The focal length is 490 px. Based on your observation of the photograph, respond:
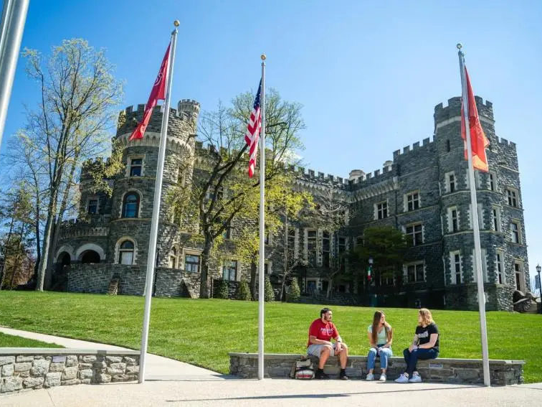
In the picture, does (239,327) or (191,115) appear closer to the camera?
(239,327)

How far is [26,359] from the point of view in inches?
277

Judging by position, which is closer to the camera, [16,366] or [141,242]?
[16,366]

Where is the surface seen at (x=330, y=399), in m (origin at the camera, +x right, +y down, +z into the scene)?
(0.83, 2.73, 6.83)

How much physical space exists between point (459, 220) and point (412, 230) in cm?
504

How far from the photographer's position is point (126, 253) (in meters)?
29.1

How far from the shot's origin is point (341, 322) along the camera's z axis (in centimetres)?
1636

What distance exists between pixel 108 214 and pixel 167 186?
602 centimetres

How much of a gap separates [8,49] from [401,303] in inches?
1304

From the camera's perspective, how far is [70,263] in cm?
3260

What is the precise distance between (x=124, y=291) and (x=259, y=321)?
19713 millimetres

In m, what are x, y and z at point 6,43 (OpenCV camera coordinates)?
(-1.98, -1.19, 3.69)

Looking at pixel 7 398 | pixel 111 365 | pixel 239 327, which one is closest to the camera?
pixel 7 398

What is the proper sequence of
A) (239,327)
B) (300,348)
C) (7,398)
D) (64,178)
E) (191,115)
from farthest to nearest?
(191,115) → (64,178) → (239,327) → (300,348) → (7,398)

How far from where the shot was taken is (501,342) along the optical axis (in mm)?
12772

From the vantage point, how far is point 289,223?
38170 mm

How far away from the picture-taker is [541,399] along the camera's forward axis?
22.5ft

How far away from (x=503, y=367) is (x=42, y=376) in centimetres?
766

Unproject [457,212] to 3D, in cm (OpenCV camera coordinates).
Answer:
(1200, 55, 3130)

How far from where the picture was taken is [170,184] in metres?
30.0

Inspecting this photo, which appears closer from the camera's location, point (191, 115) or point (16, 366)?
point (16, 366)

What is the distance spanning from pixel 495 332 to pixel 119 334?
10958mm

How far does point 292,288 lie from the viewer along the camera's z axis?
32795 mm
